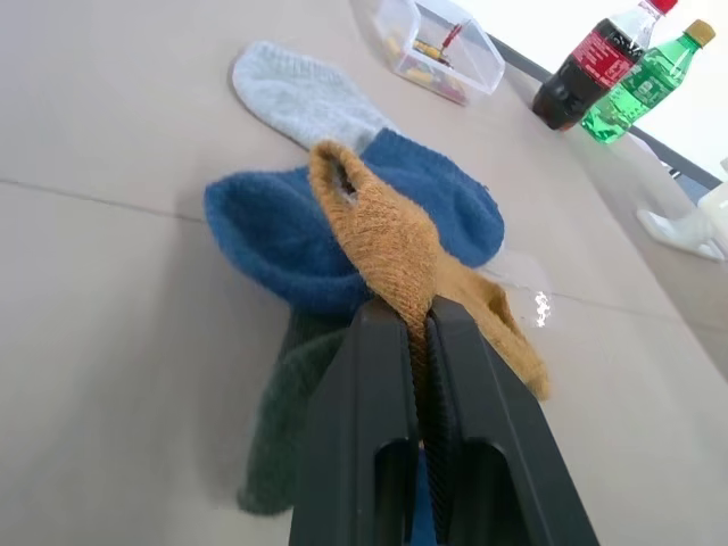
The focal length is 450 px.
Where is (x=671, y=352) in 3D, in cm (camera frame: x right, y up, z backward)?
(22.5, -5.7, -32.6)

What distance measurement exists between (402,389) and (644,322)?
0.337 m

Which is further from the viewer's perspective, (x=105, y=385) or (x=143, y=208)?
(x=143, y=208)

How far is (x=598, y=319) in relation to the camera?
0.299 metres

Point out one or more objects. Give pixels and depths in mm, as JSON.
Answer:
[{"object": "grey-green sock", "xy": [286, 420], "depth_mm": 124}, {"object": "mustard sock", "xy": [393, 245], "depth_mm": 90}]

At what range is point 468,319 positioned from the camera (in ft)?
0.257

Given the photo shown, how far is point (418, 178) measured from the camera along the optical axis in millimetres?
244

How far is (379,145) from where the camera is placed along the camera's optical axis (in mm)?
252

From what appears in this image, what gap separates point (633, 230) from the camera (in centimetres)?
44.6

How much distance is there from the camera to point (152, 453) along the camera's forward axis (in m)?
0.122

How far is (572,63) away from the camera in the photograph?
495 mm

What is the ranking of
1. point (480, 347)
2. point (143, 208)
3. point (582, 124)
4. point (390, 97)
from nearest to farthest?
point (480, 347) → point (143, 208) → point (390, 97) → point (582, 124)

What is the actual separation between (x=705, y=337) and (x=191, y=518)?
0.418m

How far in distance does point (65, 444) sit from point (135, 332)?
0.122 feet

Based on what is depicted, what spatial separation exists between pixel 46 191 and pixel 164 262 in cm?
4.7

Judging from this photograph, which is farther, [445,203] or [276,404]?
[445,203]

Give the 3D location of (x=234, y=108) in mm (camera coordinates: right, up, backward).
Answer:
(-68, 87, -236)

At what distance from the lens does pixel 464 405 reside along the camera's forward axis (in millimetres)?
63
